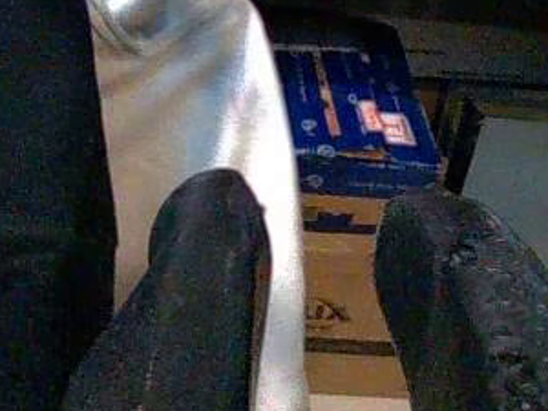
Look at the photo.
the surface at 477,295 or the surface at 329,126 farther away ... the surface at 329,126
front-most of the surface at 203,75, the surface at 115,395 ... the surface at 115,395
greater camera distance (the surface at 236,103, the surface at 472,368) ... the surface at 236,103
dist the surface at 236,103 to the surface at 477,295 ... 27 cm
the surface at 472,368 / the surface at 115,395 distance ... 3 cm
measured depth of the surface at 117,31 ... 29 cm
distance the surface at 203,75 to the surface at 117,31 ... 5 cm
